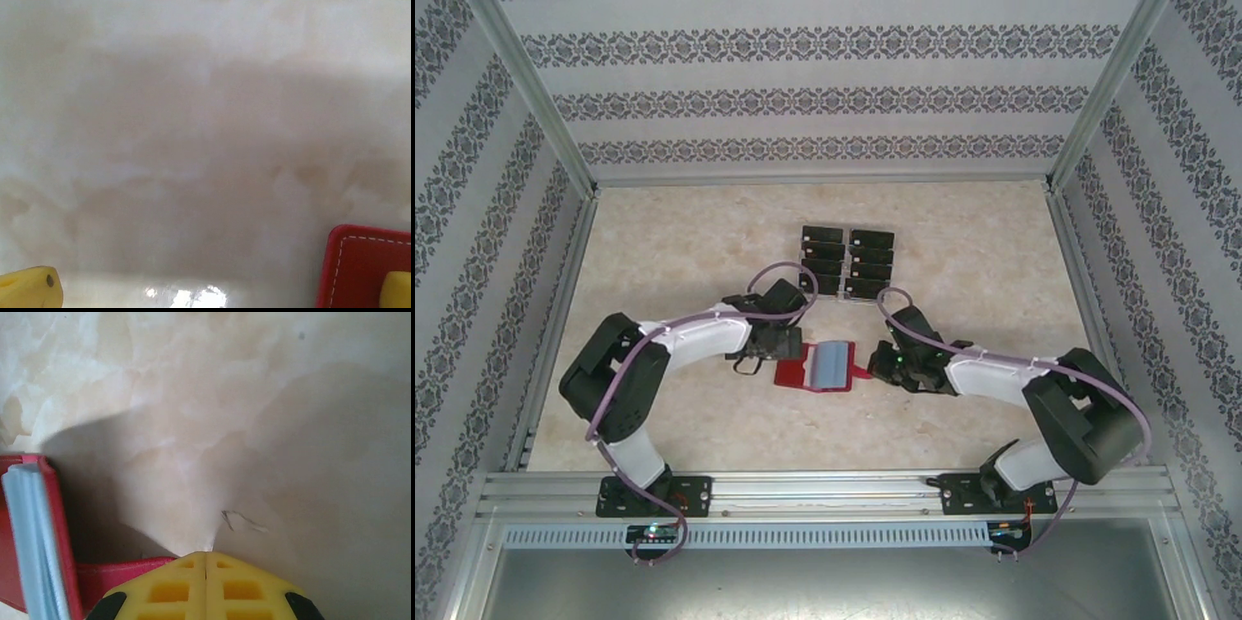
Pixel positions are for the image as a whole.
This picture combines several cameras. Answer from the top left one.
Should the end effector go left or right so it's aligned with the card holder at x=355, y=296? Right
